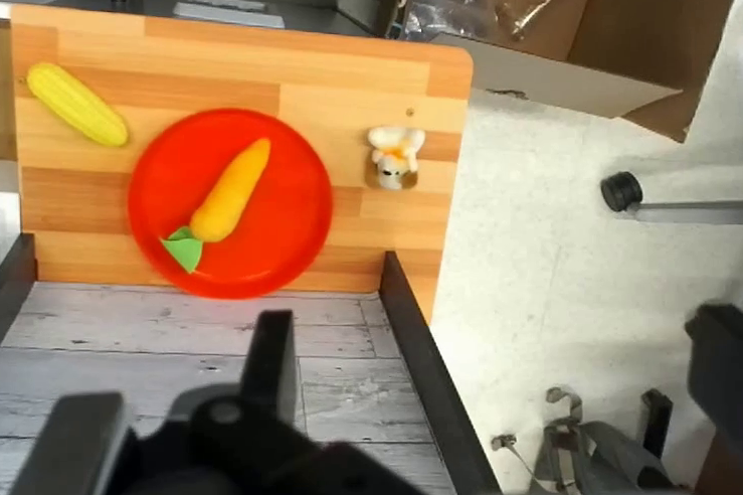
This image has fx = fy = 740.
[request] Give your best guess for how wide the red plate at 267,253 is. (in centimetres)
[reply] 18.0
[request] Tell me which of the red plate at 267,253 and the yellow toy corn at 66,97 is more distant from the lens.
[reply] red plate
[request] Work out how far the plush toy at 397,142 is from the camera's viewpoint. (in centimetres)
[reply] 63.0
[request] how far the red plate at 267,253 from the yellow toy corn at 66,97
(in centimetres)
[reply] 21.6
